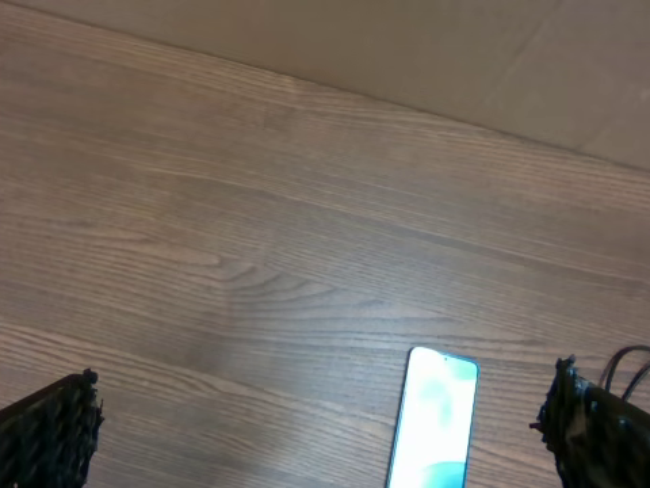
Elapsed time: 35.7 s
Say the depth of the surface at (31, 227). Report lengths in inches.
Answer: 18.5 inches
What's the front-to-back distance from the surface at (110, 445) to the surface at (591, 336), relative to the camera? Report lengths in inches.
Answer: 3.6 inches
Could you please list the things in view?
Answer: Phone, wood-grain surface, black gripper fingers, dark cable.
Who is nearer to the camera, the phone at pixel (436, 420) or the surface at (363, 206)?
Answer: the phone at pixel (436, 420)
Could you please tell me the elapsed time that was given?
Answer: The elapsed time given is 35.7 s.
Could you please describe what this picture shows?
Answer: The picture shows a brown wood-grain surface with a phone with a bright screen lying on it, two black gripper fingers at the lower edges, and a dark cable on the right.
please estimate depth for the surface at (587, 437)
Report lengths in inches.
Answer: 3.3 inches
